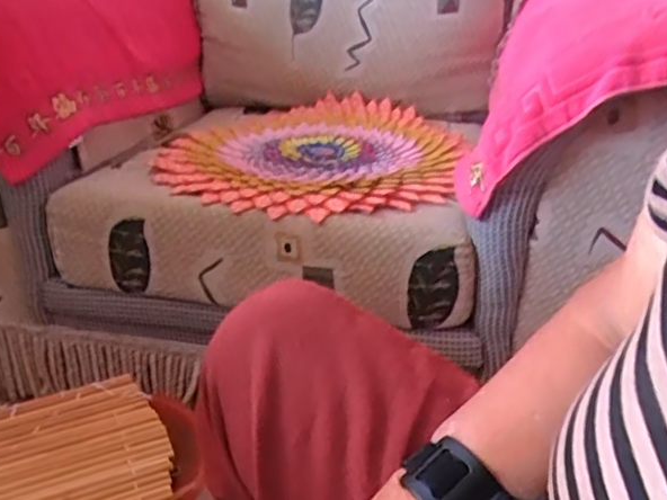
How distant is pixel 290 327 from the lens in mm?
435

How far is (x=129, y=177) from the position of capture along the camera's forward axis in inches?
34.15

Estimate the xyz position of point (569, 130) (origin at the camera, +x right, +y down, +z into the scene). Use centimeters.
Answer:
(22.4, -11.4, 61.5)

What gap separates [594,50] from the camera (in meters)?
0.600

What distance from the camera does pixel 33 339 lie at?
915mm

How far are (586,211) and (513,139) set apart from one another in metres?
0.108

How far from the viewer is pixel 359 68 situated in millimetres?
1097

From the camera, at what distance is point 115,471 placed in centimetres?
52.6

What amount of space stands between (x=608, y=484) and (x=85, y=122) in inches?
31.68

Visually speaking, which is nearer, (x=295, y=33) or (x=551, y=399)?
(x=551, y=399)

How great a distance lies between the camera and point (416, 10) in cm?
107.5

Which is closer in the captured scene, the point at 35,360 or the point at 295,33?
the point at 35,360

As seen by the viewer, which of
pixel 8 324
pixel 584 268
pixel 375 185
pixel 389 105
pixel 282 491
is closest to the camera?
pixel 282 491

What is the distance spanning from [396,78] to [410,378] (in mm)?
760

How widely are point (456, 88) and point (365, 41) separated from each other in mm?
173

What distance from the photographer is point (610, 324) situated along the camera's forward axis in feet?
1.121

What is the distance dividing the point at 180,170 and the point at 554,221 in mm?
469

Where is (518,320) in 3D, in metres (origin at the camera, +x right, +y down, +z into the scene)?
(0.207, 0.078, 0.723)

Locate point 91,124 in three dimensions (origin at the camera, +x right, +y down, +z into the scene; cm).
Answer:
(-32.5, -16.9, 87.7)

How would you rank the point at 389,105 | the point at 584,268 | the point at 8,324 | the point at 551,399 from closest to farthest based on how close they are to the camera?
the point at 551,399, the point at 584,268, the point at 8,324, the point at 389,105

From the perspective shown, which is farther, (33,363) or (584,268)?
(33,363)

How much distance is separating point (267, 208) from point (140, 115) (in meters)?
0.394

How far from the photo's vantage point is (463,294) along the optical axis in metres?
0.720
